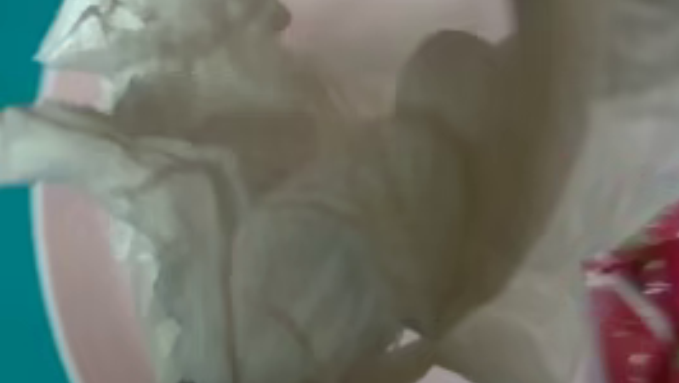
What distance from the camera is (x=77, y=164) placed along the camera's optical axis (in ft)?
0.365

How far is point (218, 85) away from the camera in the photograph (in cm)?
11.6

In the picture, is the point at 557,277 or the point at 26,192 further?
the point at 26,192

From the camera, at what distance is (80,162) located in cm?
11.1

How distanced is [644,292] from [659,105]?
42 millimetres

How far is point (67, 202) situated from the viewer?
16.3cm

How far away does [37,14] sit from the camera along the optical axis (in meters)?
0.178

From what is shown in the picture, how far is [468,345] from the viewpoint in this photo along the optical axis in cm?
11.3

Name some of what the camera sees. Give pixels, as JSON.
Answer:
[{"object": "crumpled white tissue", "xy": [348, 185]}]

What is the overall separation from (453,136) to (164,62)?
0.042m

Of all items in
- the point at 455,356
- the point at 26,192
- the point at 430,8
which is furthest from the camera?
the point at 26,192

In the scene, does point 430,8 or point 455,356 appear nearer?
point 455,356

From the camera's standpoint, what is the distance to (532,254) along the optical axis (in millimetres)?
113

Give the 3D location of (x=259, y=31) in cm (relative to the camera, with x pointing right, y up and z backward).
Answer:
(-1.2, 2.3, -12.0)

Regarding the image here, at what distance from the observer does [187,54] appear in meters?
0.116

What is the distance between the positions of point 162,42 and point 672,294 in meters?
0.092

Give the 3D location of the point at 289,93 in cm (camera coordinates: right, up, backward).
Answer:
(-0.7, 1.4, -11.8)

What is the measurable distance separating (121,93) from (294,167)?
27 millimetres
